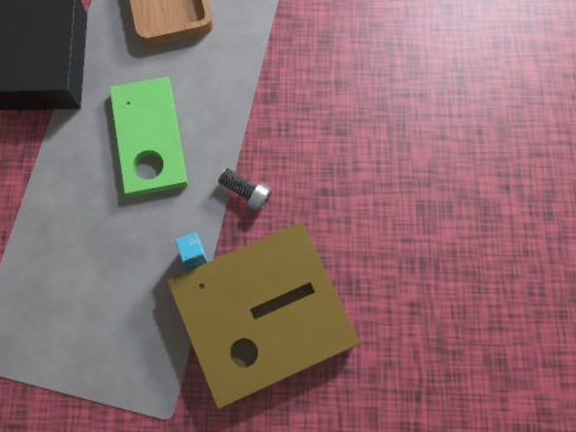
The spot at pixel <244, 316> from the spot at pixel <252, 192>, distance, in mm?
128
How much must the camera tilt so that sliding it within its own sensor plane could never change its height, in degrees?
13
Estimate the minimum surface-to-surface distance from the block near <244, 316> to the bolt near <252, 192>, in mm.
30
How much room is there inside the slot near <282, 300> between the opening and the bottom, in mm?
21
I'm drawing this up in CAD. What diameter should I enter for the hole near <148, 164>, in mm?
33
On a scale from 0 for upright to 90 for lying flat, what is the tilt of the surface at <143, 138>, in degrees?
90
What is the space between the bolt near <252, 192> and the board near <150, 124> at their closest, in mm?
33
